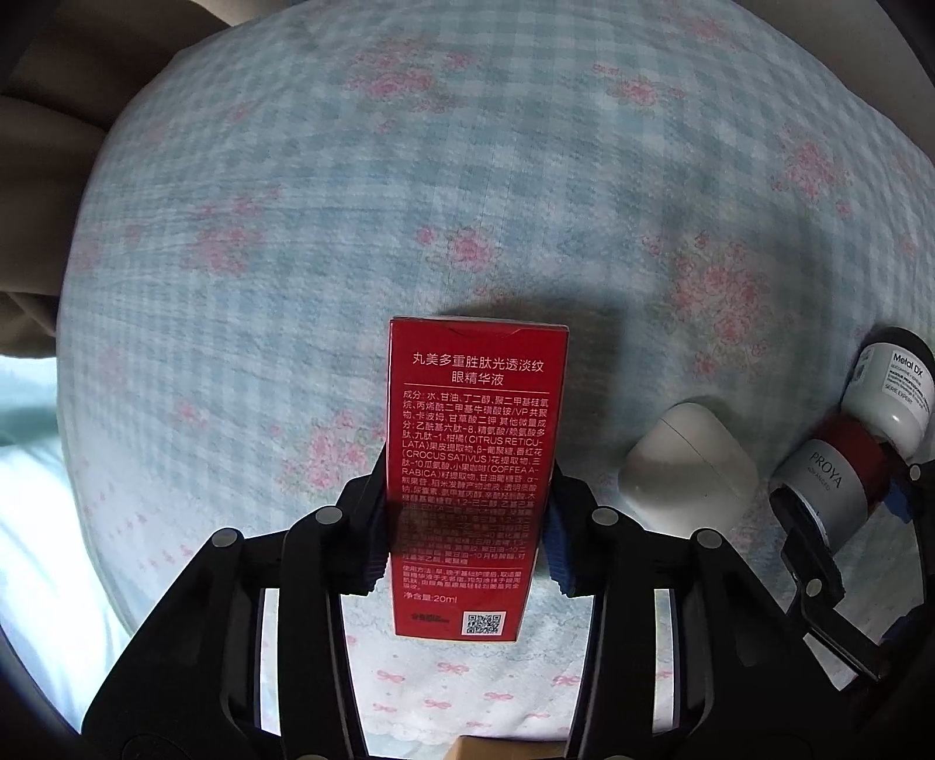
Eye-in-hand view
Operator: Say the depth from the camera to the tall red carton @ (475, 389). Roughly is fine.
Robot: 8 cm
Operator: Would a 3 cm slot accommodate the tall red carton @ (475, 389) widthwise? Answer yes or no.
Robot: no
